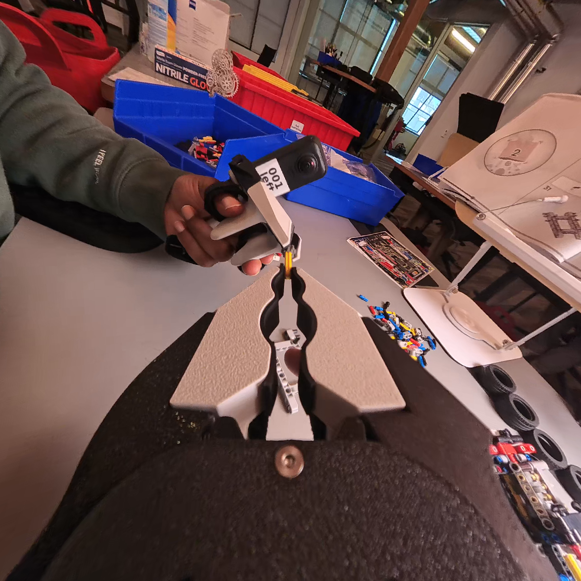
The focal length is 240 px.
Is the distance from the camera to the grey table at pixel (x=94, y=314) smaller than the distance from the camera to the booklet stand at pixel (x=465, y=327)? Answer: Yes
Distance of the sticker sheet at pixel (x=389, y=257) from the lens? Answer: The camera is separated from the sticker sheet at pixel (x=389, y=257) by 55.9 centimetres.
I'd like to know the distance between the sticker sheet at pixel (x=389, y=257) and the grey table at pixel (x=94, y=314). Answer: The distance from the sticker sheet at pixel (x=389, y=257) to the grey table at pixel (x=94, y=314) is 53.6 centimetres.
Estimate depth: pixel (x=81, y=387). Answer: The camera's distance to pixel (x=81, y=387) comes out to 18.4 centimetres.
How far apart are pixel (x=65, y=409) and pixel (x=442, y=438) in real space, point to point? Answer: From pixel (x=65, y=409) to pixel (x=442, y=438) it is 23.1 centimetres.
